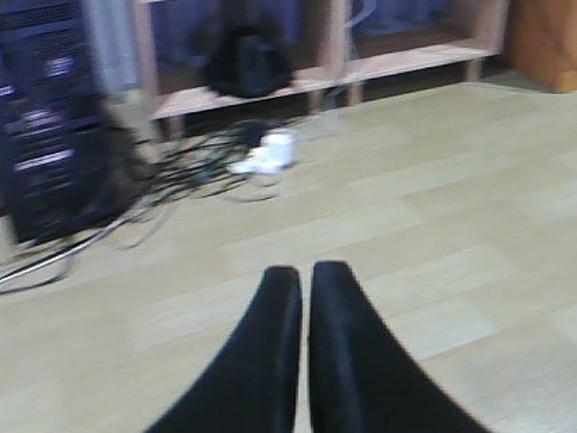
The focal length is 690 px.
The black computer tower @ (30,84) to the point at (116,38), how far? No need to be exact. Use a full sentence.
The distance from the black computer tower @ (30,84) to the point at (116,38) is 0.9 m.

The point at (395,124) and the black computer tower @ (30,84): which is further from the camera? Use a full sentence.
Of the point at (395,124) and the black computer tower @ (30,84), the one sitting further away is the point at (395,124).

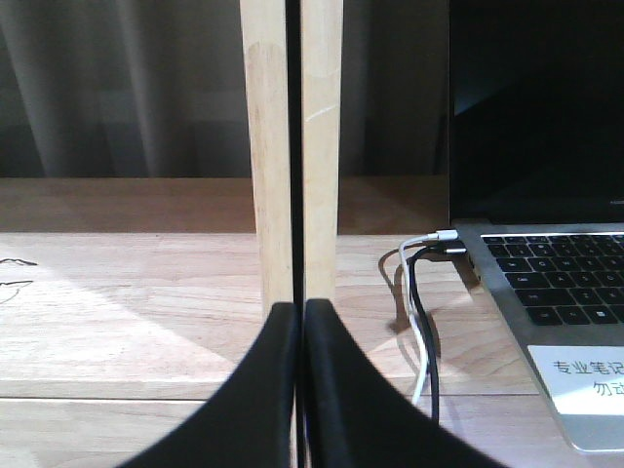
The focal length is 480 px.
The pale shelf board @ (146,292) to the point at (478,261), how far? No need to be exact. Use a full sentence.
The distance from the pale shelf board @ (146,292) to the point at (478,261) is 0.3 m.

The point at (202,361) and the pale shelf board @ (146,292): which is further from the camera? Use a full sentence.
Of the point at (202,361) and the pale shelf board @ (146,292), the one sitting further away is the pale shelf board @ (146,292).

